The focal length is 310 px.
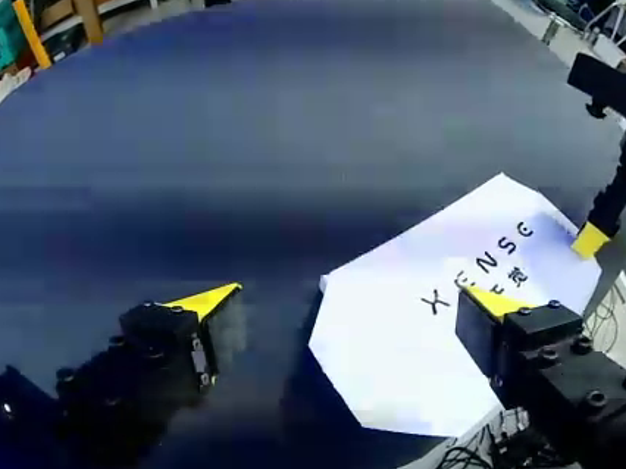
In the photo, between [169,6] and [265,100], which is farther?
[169,6]

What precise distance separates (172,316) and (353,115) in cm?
30.0

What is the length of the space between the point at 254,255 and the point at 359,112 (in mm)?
195

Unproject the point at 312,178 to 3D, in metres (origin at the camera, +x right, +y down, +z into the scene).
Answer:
(-0.001, -0.053, 0.291)

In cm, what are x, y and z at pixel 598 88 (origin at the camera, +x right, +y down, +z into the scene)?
(21.7, -10.1, 14.1)

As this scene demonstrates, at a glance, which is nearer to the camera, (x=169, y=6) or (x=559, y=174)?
(x=559, y=174)

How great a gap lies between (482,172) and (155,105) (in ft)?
1.300

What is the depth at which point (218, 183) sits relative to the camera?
286mm

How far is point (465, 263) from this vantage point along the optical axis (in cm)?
21.4

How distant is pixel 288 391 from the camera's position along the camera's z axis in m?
0.219

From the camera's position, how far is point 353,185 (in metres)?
0.288

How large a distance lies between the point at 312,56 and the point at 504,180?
28.9cm

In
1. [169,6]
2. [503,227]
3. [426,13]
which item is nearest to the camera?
[503,227]

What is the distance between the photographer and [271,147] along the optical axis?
0.995ft

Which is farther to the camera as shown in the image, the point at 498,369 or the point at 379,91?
the point at 379,91

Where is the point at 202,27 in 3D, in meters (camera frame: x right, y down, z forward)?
(-0.191, -0.318, 0.394)

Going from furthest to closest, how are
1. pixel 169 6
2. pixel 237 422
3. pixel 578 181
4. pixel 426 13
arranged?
1. pixel 169 6
2. pixel 426 13
3. pixel 578 181
4. pixel 237 422

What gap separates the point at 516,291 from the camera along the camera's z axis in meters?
0.204

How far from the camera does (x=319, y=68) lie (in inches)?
13.96

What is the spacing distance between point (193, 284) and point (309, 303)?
98 mm

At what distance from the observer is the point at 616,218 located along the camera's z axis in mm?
169

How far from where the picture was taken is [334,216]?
0.276 metres

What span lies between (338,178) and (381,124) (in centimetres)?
8.9
